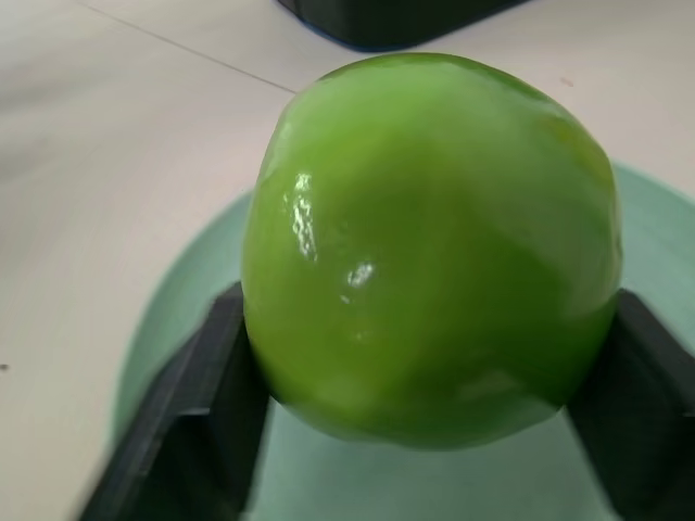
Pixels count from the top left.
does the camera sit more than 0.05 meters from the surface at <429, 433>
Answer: Yes
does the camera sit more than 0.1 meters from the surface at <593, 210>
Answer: No
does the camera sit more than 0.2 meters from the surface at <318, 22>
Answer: Yes
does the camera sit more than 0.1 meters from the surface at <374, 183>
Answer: No
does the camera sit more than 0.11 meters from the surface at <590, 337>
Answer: No
